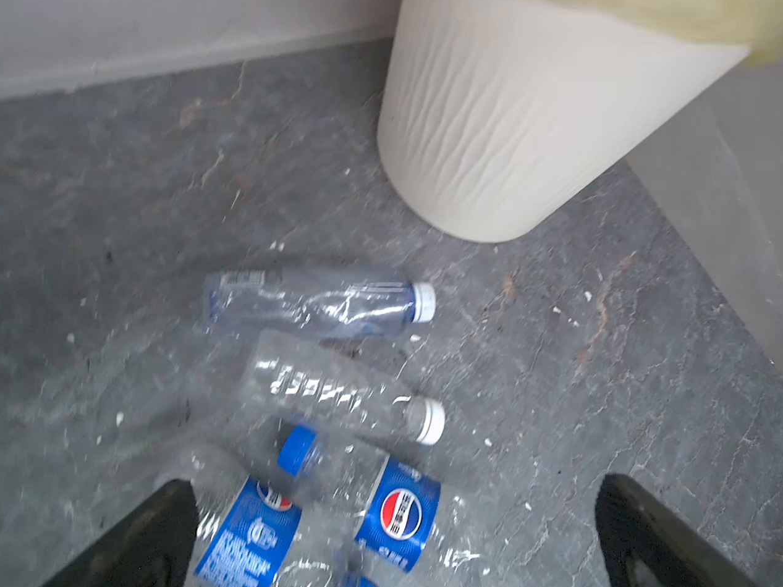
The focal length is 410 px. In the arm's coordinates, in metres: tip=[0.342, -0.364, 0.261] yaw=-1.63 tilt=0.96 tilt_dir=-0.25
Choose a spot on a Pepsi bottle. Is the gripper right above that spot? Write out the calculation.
Pepsi bottle: pixel (409, 516)
Going straight down, the gripper lands at: (310, 500)
Error right in the picture ≈ 0.063 m
Error up in the picture ≈ -0.009 m
Picture right, in the arm's axes = (cos(yaw), sin(yaw)) = (cos(-1.63), sin(-1.63)) = (-0.059, -0.998)
Picture up, in the arm's axes = (-sin(yaw), cos(yaw)) = (0.998, -0.059)
Move = error right × picture right + error up × picture up = 0.063 × (-0.059, -0.998) + (-0.009) × (0.998, -0.059) = (-0.013, -0.062) m
Target = tip + move = (0.342, -0.364) + (-0.013, -0.062) = (0.329, -0.426) m
Length of the move = √((-0.013)² + (-0.062)²) = 0.063 m
Lined up (within 0.02 m)? 0.063 ≥ 0.02, so no
